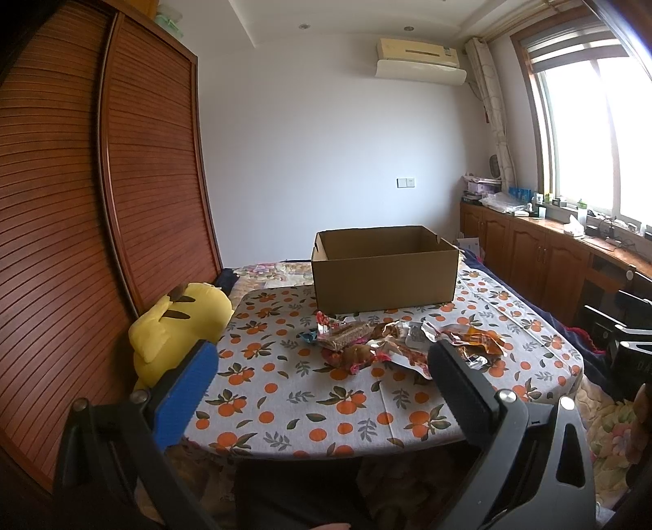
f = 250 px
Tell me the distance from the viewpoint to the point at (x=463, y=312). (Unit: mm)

465 mm

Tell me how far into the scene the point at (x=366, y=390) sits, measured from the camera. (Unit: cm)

32.0 cm

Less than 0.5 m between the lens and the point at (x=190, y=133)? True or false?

False

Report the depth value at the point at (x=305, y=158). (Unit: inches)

80.7 in

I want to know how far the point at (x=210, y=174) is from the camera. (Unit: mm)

2061 mm

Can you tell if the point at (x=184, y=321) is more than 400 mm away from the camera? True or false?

True

